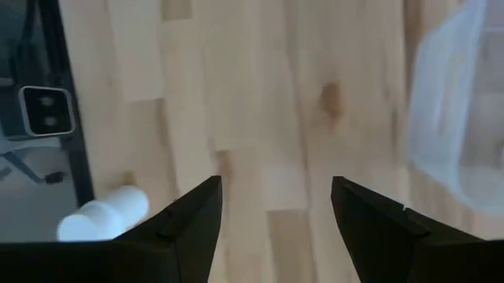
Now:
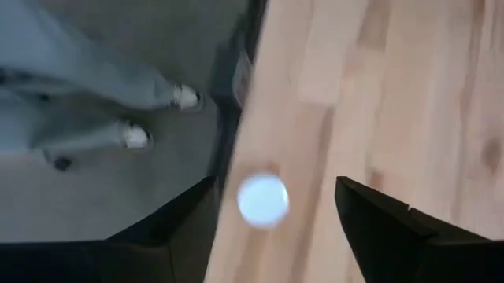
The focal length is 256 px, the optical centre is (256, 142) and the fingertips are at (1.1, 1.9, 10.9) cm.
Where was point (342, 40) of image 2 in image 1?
[148, 23]
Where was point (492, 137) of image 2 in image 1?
[328, 82]
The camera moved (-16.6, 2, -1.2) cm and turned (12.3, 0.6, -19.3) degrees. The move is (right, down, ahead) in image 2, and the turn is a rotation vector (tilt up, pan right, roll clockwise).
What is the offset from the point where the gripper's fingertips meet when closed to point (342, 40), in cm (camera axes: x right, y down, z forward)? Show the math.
Same point in image 1: (148, 23)
Lens distortion: small
With the camera's turn undone = (148, 23) rotated by (-12.3, -0.6, 19.3) degrees = (187, 57)
Parallax in x = 187 - 342 = -155 px
Pixels from centre = 187 - 256 = -69 px
Depth = (focal length * move right - pixels from centre * move ahead) / parallax = (256 * (-16.6) - (-69) * (-1.2)) / (-155) = (-4249.6 - 82.8) / (-155) = -4332.4 / (-155) = 28.0 cm
Right of the camera = (x - centre x) * depth / focal length = (342 - 256) * 28.0 / 256 = 9.4 cm
Down from the camera = (y - centre y) * depth / focal length = (40 - 142) * 28.0 / 256 = -11.2 cm
Offset = (right, down, depth) - fingertips = (9.4, -11.2, 28.0) - (1.1, 1.9, 10.9) = (8.3, -13.1, 17.1) cm
Would closing now pinch that exact spot? no
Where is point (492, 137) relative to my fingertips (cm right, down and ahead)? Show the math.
Same point in image 1: (328, 82)
Lens distortion: small
With the camera's turn undone = (328, 82) rotated by (-12.3, -0.6, 19.3) degrees = (330, 163)
Parallax in x = 330 - 492 = -162 px
Pixels from centre = 330 - 256 = 74 px
Depth = (focal length * move right - pixels from centre * move ahead) / parallax = (256 * (-16.6) - 74 * (-1.2)) / (-162) = (-4249.6 - (-88.8)) / (-162) = -4160.8 / (-162) = 25.7 cm
Right of the camera ≈ 24.0 cm
Down from the camera ≈ -0.5 cm
Offset = (right, down, depth) - fingertips = (24.0, -0.5, 25.7) - (1.1, 1.9, 10.9) = (22.9, -2.4, 14.8) cm
Would closing now pinch that exact spot? no
